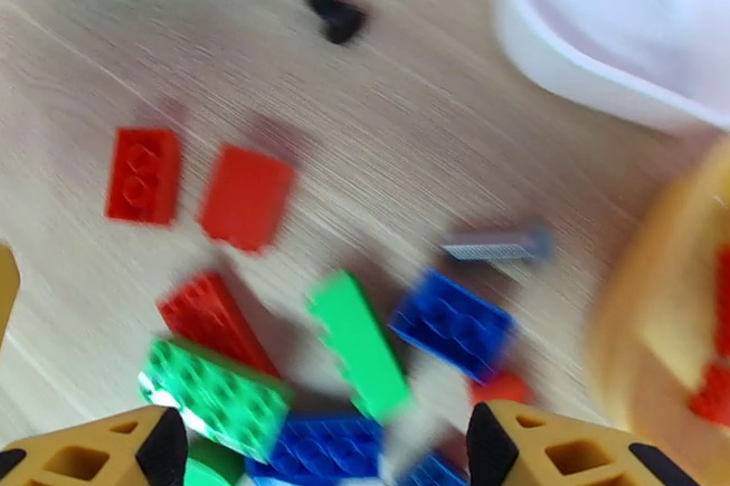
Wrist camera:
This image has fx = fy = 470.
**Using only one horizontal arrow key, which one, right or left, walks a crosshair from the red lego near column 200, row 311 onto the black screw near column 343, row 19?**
Right.

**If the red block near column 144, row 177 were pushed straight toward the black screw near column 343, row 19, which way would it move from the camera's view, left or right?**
Right.

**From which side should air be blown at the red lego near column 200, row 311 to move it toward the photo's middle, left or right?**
Left.

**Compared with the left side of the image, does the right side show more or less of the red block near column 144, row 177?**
Less.

